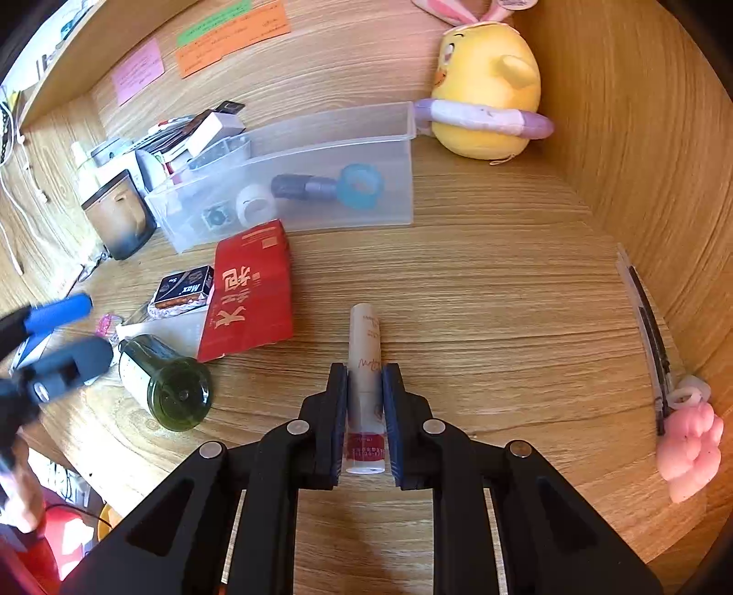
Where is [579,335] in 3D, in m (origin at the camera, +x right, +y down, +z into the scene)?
(0.120, 0.018, 0.121)

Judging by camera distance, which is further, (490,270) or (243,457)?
(490,270)

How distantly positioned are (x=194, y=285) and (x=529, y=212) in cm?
27.2

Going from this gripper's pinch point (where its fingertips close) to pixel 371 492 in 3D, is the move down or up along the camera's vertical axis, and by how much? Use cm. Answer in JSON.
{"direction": "down", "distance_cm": 4.0}

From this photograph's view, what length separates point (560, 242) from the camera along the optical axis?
6.76 inches

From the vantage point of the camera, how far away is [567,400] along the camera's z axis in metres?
0.102

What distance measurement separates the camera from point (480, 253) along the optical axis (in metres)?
0.178

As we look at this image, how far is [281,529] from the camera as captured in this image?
43 millimetres

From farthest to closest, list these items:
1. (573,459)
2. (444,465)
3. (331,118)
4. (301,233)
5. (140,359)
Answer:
(331,118) > (301,233) > (140,359) > (573,459) > (444,465)

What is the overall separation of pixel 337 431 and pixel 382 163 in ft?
0.542

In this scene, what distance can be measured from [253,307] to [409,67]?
1.272 feet

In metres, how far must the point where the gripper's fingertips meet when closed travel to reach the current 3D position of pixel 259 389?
0.057

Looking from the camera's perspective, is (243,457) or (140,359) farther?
(140,359)

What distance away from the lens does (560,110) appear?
0.194 meters

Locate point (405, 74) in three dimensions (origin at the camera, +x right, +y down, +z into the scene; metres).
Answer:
(0.063, -0.326, 0.301)

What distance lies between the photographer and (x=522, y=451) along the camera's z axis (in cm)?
6.2

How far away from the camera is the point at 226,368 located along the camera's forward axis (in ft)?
0.501

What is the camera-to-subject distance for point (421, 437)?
7.5 cm

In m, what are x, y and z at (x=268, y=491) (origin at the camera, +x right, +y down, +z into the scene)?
(-0.022, 0.044, 0.053)

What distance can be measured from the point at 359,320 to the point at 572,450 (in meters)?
0.123

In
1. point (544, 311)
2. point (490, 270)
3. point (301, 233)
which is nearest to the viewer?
point (544, 311)

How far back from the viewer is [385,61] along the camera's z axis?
288 millimetres

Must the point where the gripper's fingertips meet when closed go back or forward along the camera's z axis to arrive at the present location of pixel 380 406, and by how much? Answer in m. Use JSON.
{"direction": "back", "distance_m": 0.020}

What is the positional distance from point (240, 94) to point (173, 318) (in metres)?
0.393

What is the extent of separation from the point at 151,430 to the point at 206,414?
0.159 ft

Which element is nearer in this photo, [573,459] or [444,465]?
[444,465]

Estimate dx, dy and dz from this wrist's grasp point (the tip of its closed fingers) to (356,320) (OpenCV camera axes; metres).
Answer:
(-0.003, -0.028, 0.013)
